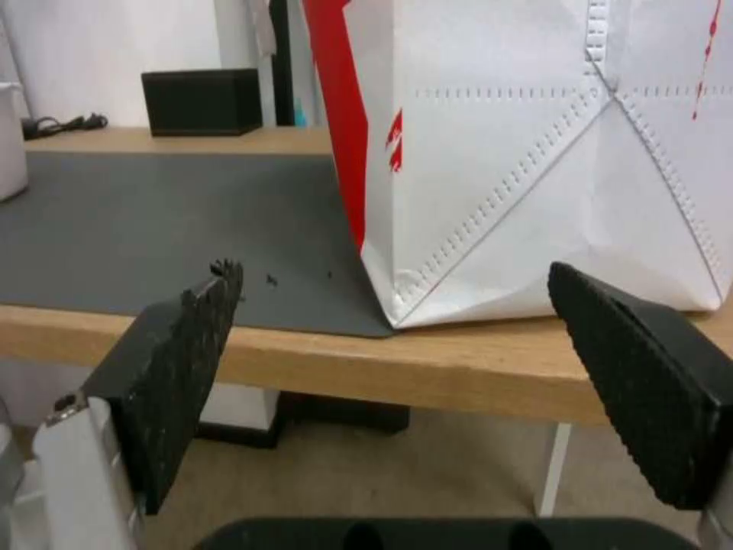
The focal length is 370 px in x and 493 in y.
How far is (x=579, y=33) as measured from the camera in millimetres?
169

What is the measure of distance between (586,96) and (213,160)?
1.740ft

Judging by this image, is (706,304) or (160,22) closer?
(706,304)

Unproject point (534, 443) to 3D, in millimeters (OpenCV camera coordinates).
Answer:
(540, 410, 1203)

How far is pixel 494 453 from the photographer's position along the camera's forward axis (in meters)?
1.172

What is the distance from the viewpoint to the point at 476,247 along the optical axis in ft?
0.638

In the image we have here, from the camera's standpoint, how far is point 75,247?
331 millimetres

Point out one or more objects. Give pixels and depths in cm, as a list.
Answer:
- bag [549,152]: 18.3 cm

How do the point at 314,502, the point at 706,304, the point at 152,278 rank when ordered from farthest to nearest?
the point at 314,502
the point at 152,278
the point at 706,304

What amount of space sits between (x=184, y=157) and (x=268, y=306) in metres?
0.465

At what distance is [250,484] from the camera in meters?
1.083

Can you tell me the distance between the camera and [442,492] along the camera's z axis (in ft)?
3.496

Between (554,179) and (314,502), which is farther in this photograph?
(314,502)

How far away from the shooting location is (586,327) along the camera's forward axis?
0.347 ft

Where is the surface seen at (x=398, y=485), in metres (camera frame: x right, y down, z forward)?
(0.088, 0.457, 1.076)

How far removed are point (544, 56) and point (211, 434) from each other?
49.83 inches

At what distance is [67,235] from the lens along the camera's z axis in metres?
0.353

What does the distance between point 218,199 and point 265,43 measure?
2.433ft
